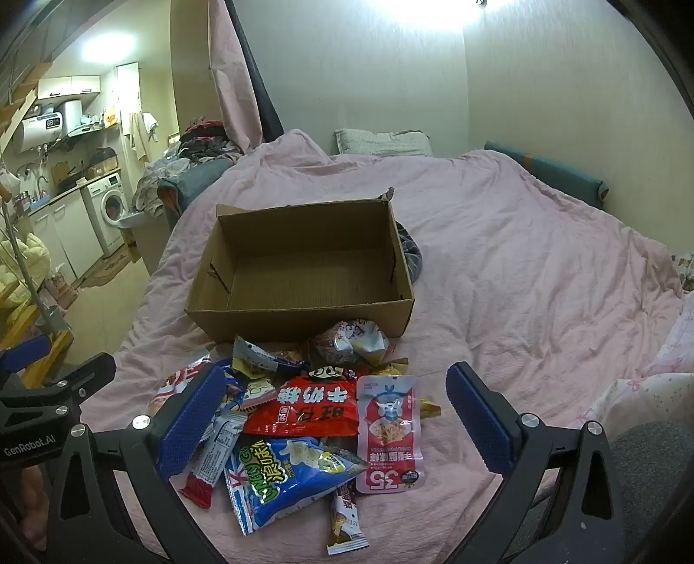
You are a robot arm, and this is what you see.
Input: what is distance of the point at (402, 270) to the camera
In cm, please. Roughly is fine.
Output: Roughly 33 centimeters from the viewpoint.
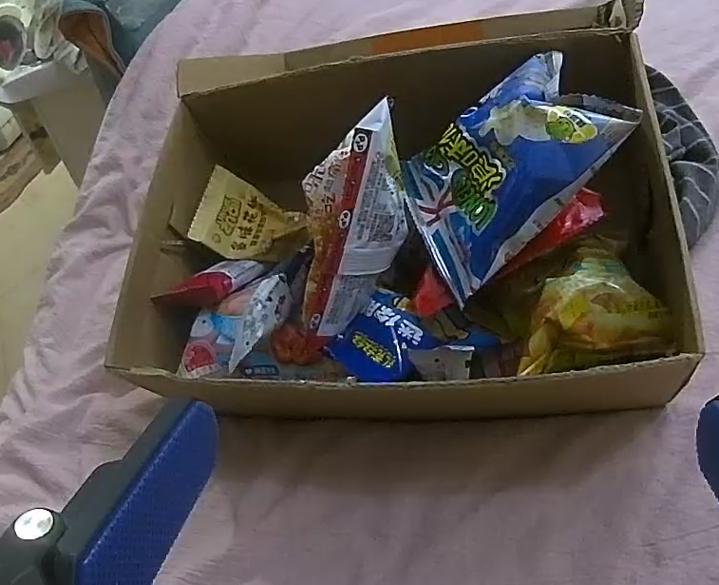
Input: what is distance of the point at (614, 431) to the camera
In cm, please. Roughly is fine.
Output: Roughly 27 centimeters from the viewpoint.
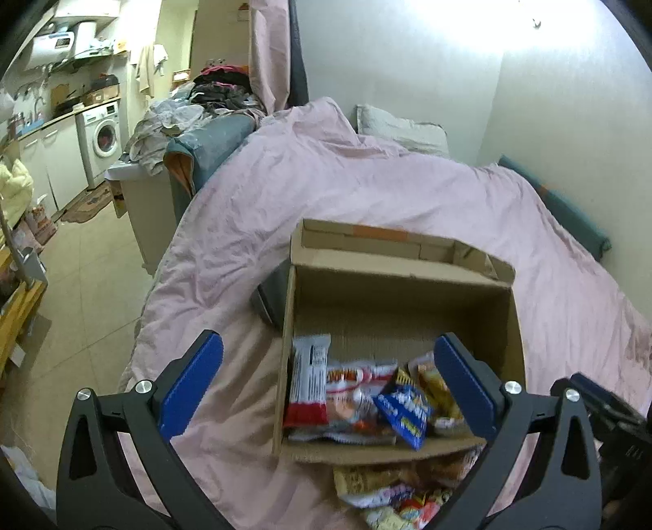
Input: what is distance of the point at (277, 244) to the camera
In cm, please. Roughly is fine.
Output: Roughly 48 centimeters from the viewpoint.
